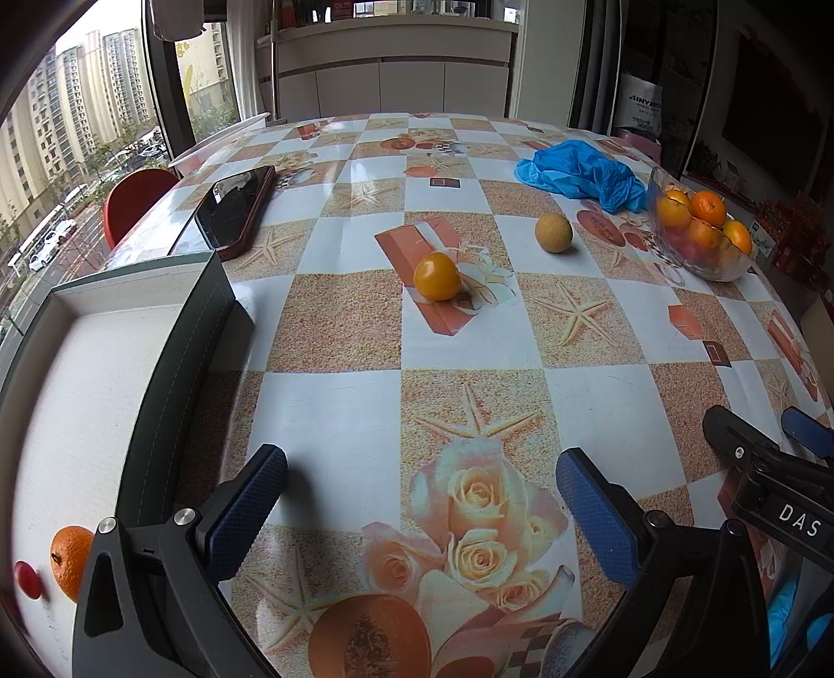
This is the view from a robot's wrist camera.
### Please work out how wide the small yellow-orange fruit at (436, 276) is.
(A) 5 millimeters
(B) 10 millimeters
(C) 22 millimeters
C

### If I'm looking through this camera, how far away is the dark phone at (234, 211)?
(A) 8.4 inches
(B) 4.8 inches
A

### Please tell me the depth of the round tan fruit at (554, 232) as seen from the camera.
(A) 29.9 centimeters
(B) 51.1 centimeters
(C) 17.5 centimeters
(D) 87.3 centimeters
C

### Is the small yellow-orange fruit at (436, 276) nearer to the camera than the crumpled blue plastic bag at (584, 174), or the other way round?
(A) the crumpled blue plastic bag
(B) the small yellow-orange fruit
B

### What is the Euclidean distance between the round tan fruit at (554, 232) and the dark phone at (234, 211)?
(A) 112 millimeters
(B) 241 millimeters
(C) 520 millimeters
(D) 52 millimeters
B

